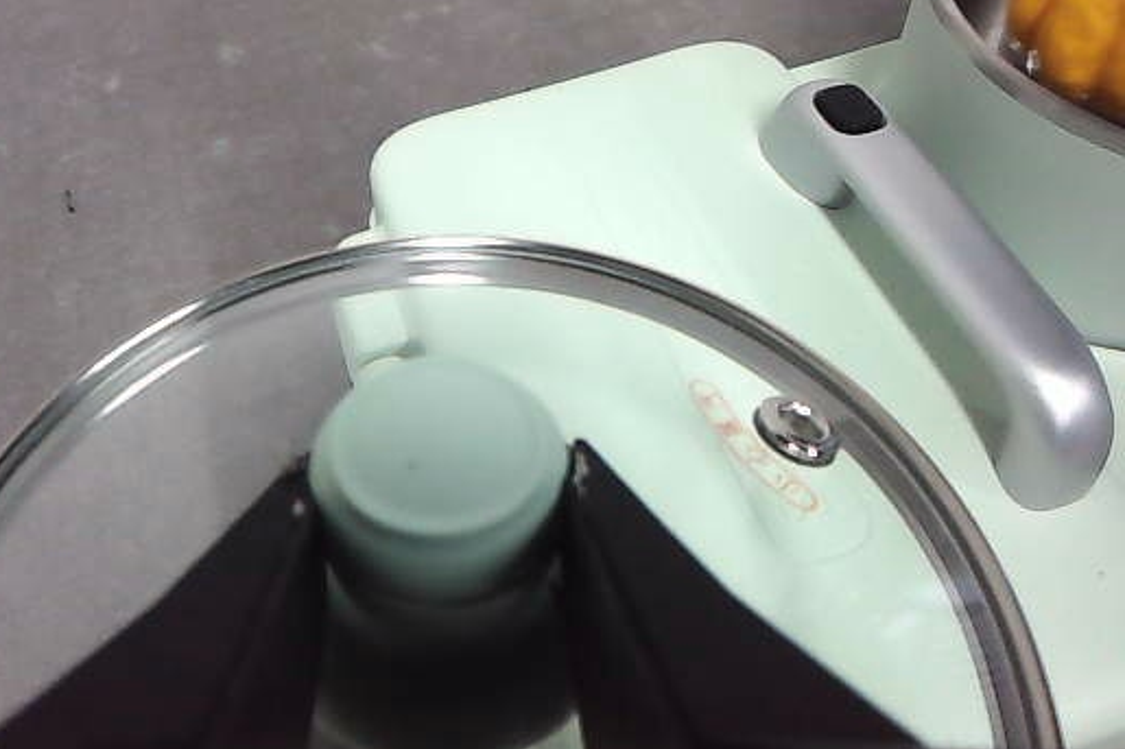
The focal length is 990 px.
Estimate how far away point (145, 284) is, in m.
0.446
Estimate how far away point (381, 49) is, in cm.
53.5
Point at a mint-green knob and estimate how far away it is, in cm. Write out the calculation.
Position in the image: (437, 461)
Opposite edges: (376, 591), (486, 370)
Apparent span = √((486 - 376)² + (591 - 370)²) = 247 px
Real span ≈ 2.9 cm
Depth = focal length · real span / apparent span = 990 · 2.9 / 247 = 11.6 cm
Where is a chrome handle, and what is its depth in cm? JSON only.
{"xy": [831, 143], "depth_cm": 30.1}
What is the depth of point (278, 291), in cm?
19.6
